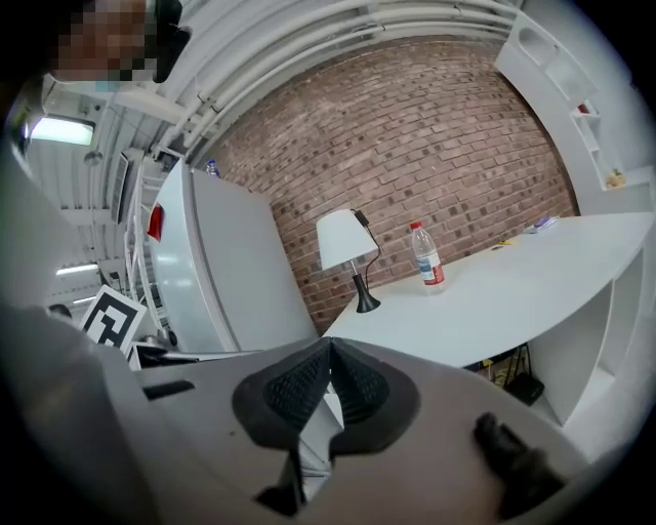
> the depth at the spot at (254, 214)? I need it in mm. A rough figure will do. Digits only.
760
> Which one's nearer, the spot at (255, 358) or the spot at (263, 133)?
spot at (255, 358)
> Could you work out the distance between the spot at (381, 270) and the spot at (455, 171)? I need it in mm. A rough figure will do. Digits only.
693
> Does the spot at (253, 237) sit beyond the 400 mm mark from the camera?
Yes
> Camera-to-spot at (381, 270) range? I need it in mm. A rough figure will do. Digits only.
818
